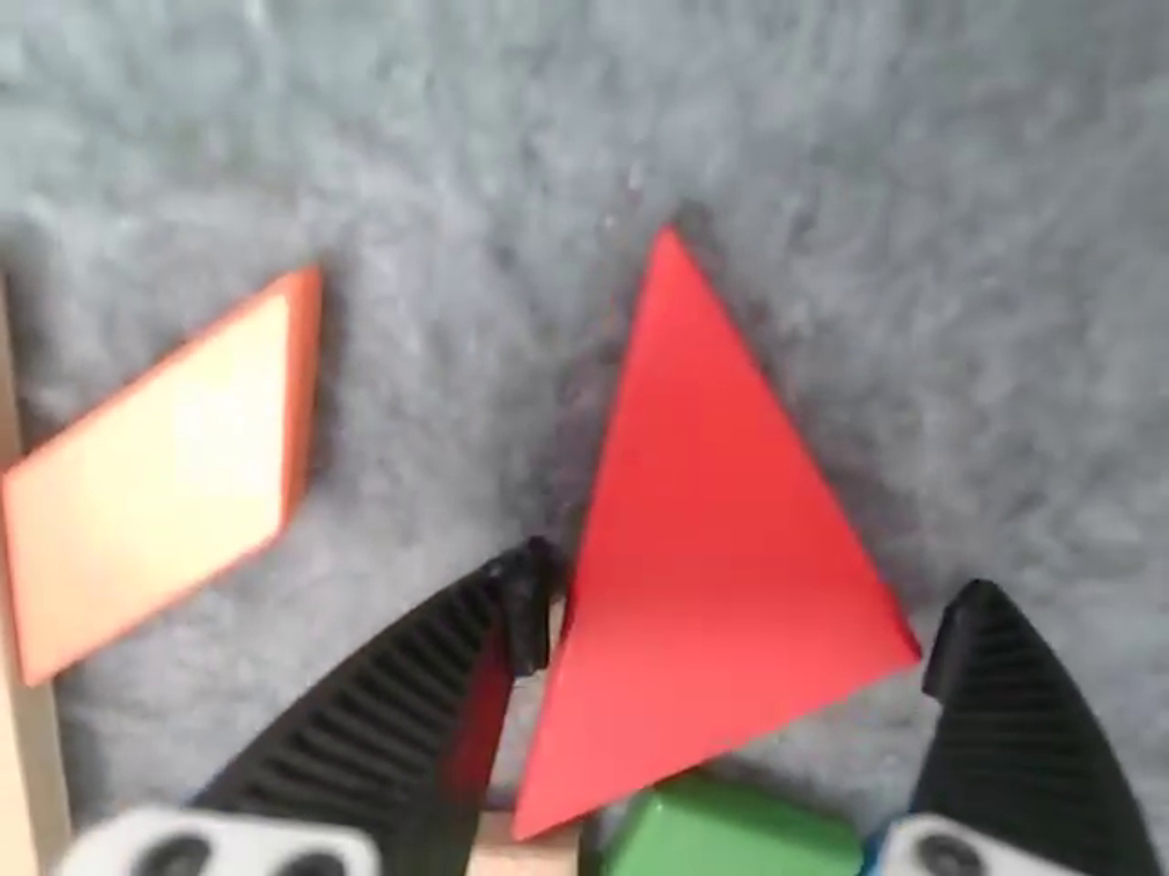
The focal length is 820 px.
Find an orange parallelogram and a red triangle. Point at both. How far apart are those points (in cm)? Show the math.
Orange parallelogram: pixel (167, 475), depth ~ 10.3 cm
Red triangle: pixel (713, 530), depth ~ 10.7 cm
Offset across the image ~ 6.9 cm
Depth offset = 10.7 - 10.3 = 0.4 cm
Straight-line distance = sqrt(offset across the image**2 + depth offset**2) = sqrt(6.9**2 + 0.4**2) = 6.9 cm
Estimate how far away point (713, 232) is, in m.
0.10
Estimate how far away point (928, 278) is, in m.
0.10
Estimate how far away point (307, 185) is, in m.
0.10
